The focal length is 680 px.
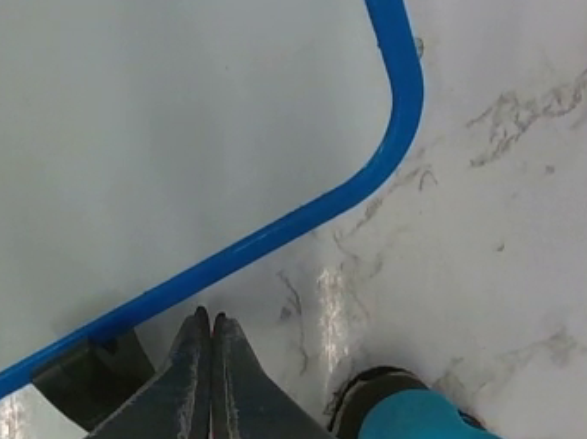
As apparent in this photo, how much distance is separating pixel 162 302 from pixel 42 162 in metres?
0.043

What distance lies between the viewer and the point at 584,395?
0.537 feet

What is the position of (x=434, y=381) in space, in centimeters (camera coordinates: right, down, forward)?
(3.3, 3.8, 16.1)

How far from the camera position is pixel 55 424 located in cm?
15.3

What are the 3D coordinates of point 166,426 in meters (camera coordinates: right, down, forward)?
(-0.017, 0.027, 0.085)

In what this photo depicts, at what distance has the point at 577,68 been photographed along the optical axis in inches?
6.35

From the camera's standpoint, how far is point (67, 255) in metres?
0.153

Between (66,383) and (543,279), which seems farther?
(543,279)

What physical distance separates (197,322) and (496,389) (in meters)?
0.073

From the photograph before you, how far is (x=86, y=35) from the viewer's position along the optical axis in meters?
0.152

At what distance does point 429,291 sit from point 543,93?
2.05 inches

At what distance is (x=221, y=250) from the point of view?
15.5cm

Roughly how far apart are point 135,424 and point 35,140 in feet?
0.291

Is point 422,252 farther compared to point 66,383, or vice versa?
point 422,252

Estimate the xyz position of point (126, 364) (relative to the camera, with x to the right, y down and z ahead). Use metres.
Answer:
(-0.032, 0.028, 0.125)

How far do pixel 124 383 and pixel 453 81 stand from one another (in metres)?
0.099

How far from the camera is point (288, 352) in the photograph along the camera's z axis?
0.517 ft

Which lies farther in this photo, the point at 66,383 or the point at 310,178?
the point at 310,178

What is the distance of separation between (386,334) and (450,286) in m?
0.018

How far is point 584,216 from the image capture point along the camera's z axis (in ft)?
0.533

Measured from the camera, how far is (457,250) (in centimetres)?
16.0
